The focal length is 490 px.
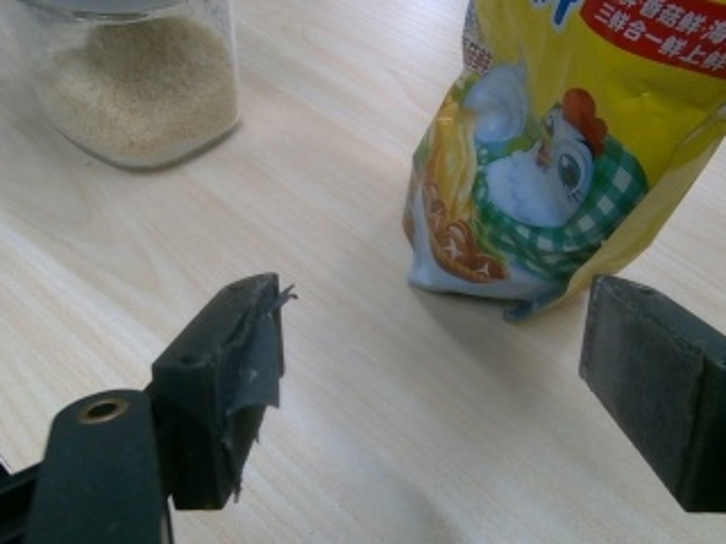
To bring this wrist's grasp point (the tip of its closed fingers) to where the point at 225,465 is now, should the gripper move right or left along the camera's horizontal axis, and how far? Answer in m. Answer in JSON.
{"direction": "left", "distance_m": 0.034}

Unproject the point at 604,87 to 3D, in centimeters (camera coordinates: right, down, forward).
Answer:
(5.3, -4.0, 10.4)

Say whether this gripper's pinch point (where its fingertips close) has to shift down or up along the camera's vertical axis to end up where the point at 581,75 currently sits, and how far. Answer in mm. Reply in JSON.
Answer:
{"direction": "up", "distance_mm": 51}

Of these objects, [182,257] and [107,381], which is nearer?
[107,381]

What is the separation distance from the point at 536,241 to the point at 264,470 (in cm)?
10.2

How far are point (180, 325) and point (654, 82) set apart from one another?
15.4cm

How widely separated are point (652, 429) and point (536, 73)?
95 millimetres

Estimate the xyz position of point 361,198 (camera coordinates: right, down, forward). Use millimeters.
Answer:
(0, -33, 223)

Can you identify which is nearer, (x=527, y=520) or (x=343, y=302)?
(x=527, y=520)

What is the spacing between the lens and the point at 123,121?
0.205m

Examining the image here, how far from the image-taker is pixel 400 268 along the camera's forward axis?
0.649ft

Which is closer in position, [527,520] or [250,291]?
[250,291]

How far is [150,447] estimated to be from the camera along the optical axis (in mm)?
59

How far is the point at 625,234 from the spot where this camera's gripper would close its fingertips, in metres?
0.055

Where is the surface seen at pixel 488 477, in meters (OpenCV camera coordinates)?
(0.038, 0.062, 0.148)

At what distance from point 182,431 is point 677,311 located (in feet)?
0.258

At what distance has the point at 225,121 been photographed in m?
0.232

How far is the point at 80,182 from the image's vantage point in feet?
0.700

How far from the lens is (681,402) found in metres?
0.070

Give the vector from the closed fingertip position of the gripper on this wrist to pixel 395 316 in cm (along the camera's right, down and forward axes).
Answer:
(-0.2, 1.0, 7.1)

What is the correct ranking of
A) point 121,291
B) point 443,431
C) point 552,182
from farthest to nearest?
point 121,291, point 443,431, point 552,182

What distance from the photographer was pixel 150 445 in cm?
5.9

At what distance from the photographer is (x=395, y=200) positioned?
22.4 cm

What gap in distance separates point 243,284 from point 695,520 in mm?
150

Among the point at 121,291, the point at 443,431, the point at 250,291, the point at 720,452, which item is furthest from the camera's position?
the point at 121,291

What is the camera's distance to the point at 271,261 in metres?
0.194
